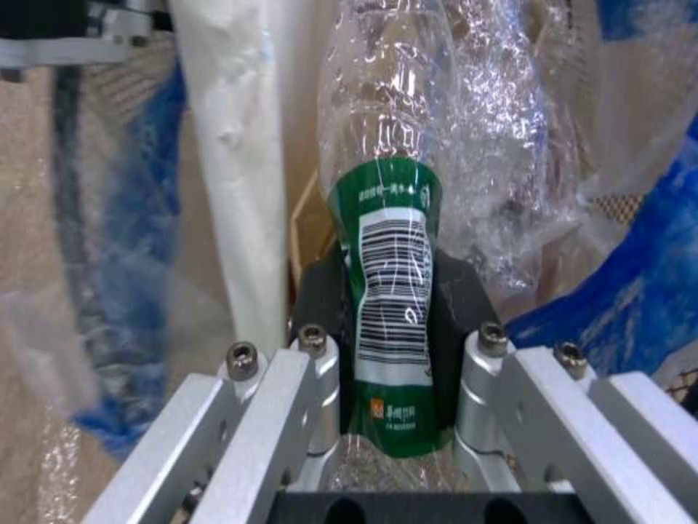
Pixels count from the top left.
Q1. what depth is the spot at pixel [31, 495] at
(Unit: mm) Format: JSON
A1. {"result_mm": 408}

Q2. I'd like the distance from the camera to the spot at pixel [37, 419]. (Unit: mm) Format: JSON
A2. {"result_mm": 429}

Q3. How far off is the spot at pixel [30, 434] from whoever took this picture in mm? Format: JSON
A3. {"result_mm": 425}

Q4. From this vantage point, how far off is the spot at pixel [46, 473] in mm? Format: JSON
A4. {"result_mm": 414}

